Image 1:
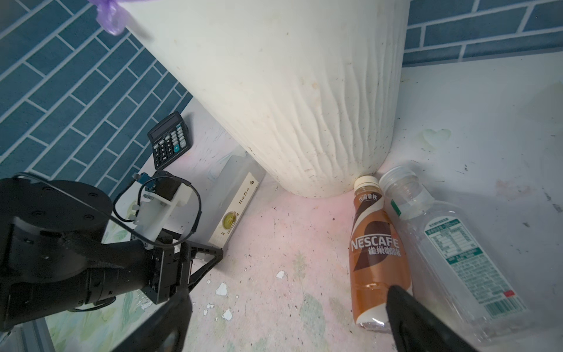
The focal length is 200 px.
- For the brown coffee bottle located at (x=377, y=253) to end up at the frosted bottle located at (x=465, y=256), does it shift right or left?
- Right
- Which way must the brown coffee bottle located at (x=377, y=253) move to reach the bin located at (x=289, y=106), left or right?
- Left
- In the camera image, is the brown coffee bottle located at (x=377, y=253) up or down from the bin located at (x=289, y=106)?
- Down
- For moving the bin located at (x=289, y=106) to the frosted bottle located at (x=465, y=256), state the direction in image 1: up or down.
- Down
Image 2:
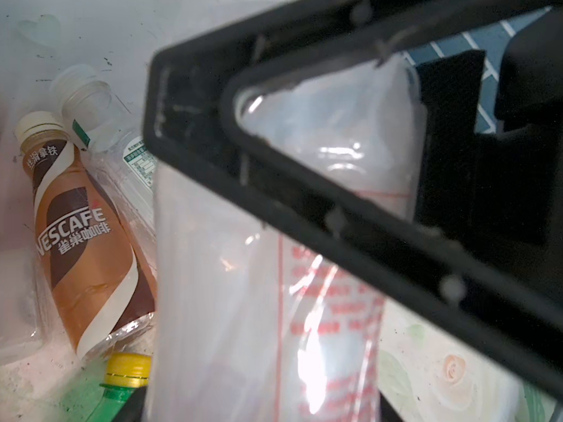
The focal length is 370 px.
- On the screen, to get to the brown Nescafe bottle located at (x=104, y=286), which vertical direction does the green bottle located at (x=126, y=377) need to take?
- Up
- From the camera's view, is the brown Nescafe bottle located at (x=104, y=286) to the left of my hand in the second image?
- Yes
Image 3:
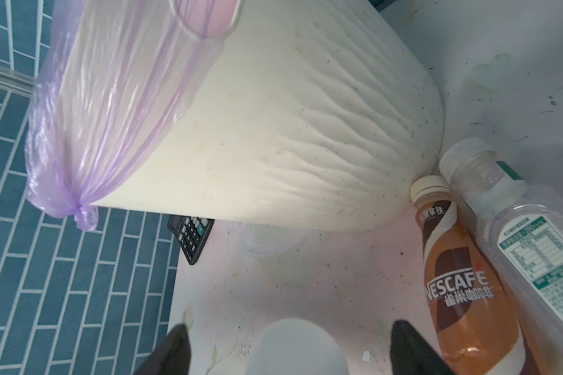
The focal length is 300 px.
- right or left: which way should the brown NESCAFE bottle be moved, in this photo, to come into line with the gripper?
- Left
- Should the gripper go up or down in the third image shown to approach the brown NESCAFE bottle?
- Down
